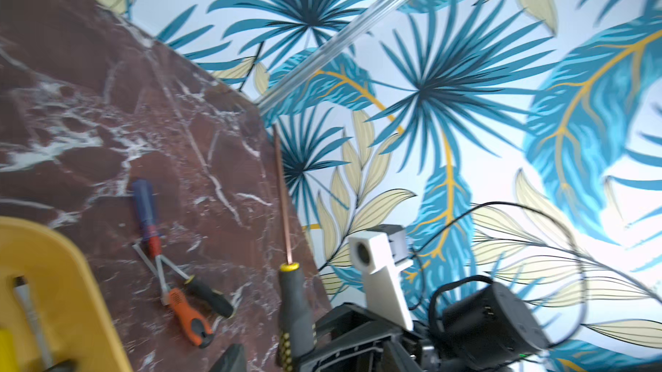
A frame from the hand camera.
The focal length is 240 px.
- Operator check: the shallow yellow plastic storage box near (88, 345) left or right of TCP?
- left
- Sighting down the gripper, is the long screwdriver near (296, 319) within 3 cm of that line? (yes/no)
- no
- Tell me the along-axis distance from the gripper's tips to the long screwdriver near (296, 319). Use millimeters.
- about 59 mm
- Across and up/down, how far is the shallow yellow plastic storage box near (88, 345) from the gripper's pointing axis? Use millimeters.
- 190 mm to the left, then 96 mm down
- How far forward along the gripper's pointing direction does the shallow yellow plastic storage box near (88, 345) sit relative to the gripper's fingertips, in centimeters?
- about 7.5 cm
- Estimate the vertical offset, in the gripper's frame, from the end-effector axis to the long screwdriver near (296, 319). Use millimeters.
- 50 mm down
